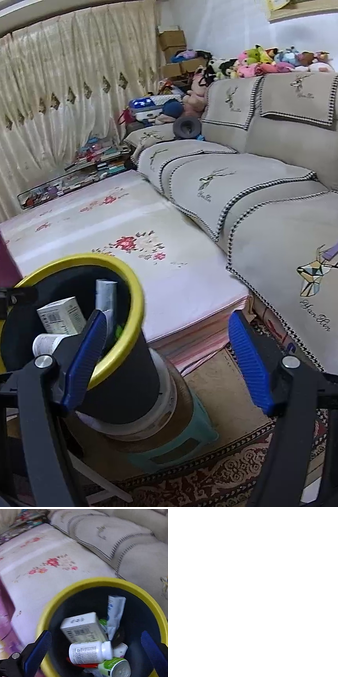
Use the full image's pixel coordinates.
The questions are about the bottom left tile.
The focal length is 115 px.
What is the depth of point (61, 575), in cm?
87.7
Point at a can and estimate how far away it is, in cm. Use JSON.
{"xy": [115, 670], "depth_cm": 17.9}
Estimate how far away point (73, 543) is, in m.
1.150
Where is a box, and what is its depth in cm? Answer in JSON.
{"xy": [83, 627], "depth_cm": 20.6}
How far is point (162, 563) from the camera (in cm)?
58.7
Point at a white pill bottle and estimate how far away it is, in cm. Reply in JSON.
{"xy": [90, 652], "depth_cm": 20.0}
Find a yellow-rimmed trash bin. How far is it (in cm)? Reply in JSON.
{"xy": [161, 612], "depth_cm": 19.0}
